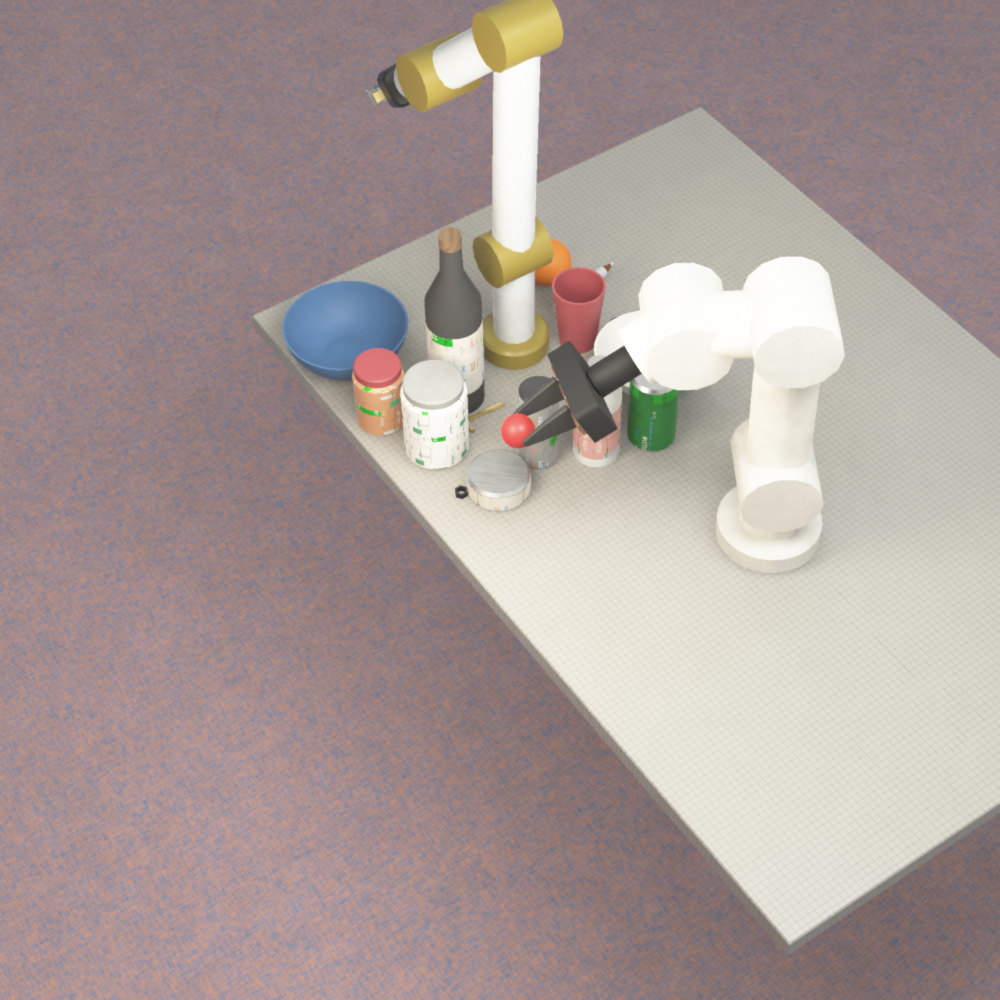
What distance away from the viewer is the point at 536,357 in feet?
8.935

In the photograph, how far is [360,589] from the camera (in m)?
3.347

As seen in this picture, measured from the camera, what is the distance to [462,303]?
2527 millimetres

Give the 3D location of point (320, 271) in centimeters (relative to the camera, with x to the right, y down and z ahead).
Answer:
(-35.8, -45.5, 385.9)

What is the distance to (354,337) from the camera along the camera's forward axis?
109.15 inches

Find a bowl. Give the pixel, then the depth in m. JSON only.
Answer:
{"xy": [343, 326], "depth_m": 2.780}

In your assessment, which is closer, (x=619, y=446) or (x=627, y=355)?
(x=627, y=355)

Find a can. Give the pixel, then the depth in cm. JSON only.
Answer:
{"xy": [651, 415], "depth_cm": 256.9}

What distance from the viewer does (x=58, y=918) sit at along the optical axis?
9.684 feet

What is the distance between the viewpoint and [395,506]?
3465mm

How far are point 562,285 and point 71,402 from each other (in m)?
1.292

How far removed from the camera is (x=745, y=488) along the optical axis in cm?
239.3

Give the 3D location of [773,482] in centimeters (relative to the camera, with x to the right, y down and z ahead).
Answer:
(33.4, -2.1, 236.8)

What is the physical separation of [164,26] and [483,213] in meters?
1.736

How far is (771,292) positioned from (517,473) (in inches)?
19.62

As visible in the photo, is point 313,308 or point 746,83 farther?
point 746,83

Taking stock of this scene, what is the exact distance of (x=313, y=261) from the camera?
12.723ft

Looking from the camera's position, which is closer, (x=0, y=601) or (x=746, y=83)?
(x=0, y=601)

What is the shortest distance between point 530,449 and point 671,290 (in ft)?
1.245
